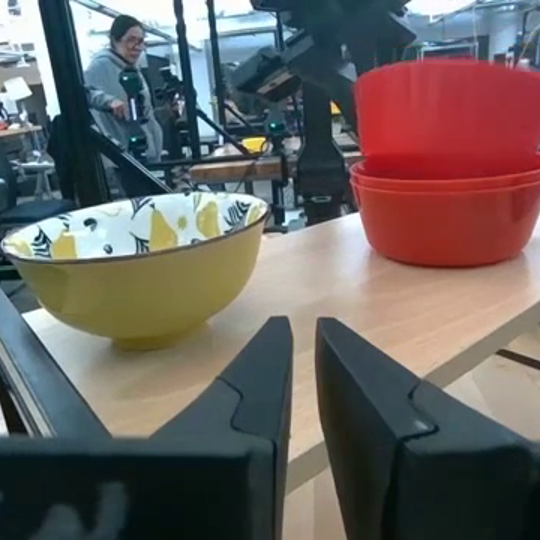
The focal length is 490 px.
gripper opening for the patterned bowl at (134, 264) (millimetres) = 89
closer: the patterned bowl at (134, 264) or the red bowl at (441, 107) = patterned bowl
